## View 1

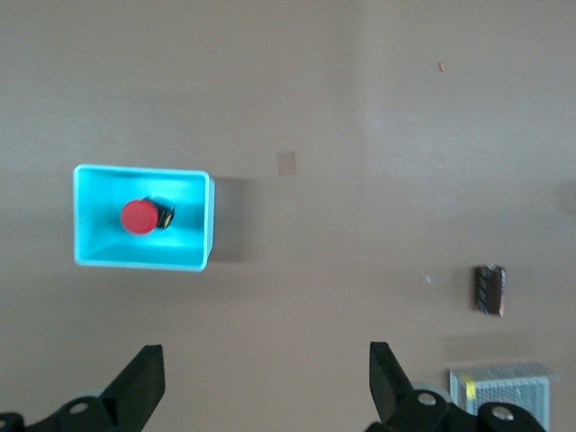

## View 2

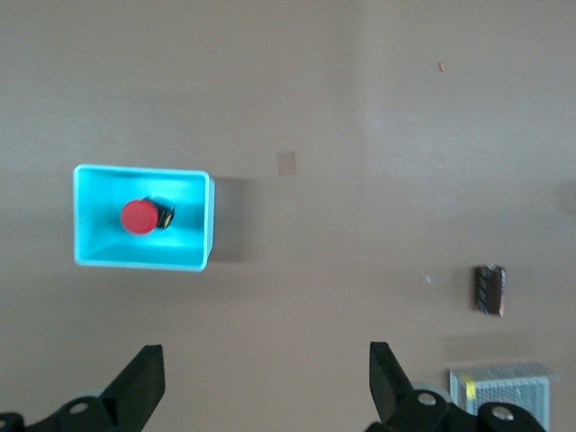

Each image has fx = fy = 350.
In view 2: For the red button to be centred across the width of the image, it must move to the right.
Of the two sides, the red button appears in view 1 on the left.
